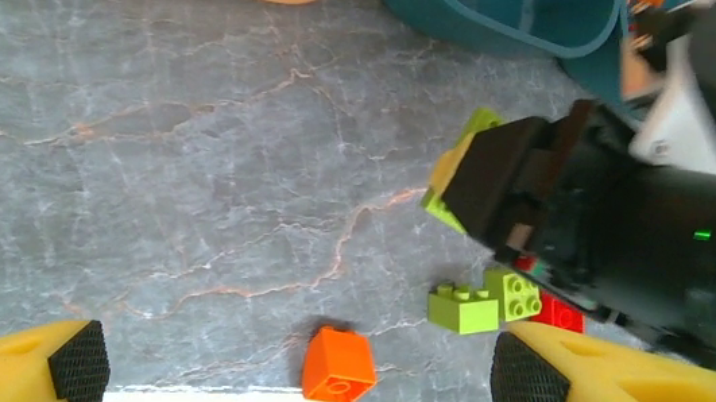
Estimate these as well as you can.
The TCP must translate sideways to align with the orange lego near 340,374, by 2.3 centimetres to the right.
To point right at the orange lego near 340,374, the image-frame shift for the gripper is down.
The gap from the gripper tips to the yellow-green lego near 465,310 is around 26.4 centimetres.
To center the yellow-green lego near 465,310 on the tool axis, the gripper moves 10.3 centimetres to the right and 16.0 centimetres down.
